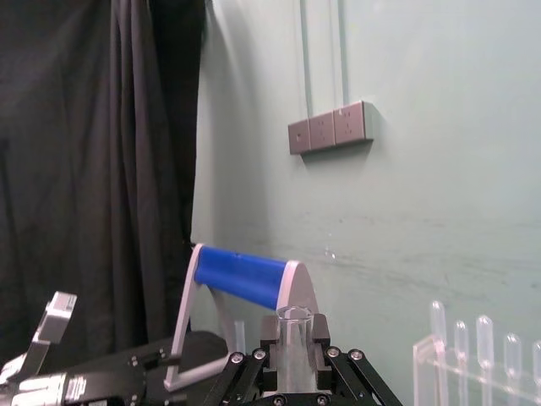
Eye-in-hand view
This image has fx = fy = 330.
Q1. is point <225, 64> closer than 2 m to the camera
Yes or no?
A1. Yes

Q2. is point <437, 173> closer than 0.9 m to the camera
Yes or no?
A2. Yes

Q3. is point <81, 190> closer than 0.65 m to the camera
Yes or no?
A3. No

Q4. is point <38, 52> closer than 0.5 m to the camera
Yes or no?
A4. No

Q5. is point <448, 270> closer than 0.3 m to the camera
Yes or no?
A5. No

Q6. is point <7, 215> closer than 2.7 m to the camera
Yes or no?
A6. Yes

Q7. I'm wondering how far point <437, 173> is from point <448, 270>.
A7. 0.195 m

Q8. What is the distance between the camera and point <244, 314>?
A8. Somewhere near 1.225 m.

